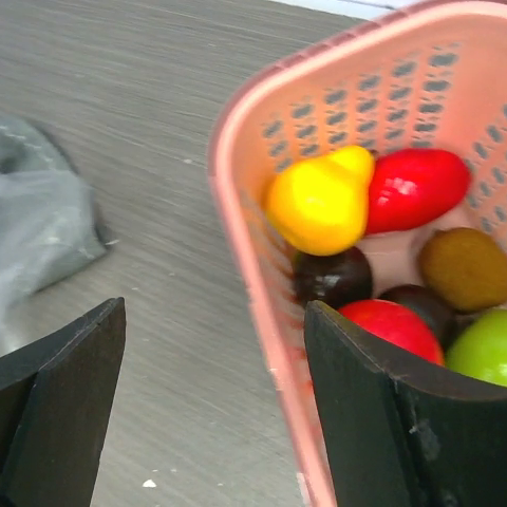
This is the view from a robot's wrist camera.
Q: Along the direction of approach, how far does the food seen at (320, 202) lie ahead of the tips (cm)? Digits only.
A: 11.9
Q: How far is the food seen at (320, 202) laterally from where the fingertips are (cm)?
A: 6.8 to the right
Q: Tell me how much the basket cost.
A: The photo can't show what the basket cost.
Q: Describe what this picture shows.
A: A gripper's two dark fingers reach over the edge of a pink plastic basket holding colourful fruit-like items, on a grey wood-grain surface with a greyish, plastic-looking object at the left.
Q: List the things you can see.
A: A pink basket, yellow, red, green, brown and dark fruit-like items, a greyish object at the left, two dark gripper fingers and a grey wood-grain surface.
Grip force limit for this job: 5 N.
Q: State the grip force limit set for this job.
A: 5 N.
